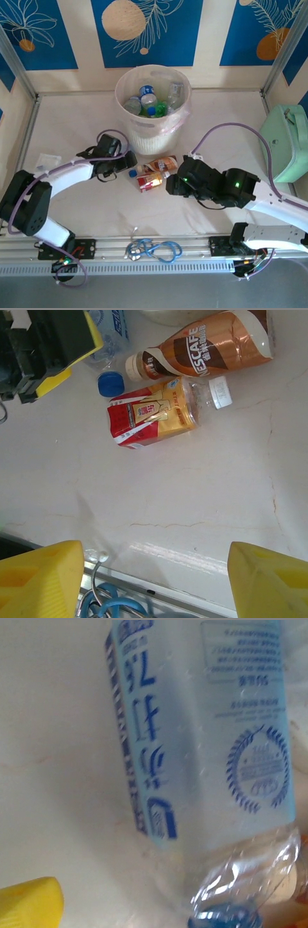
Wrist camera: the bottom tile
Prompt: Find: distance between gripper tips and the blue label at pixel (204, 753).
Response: 4.7 cm

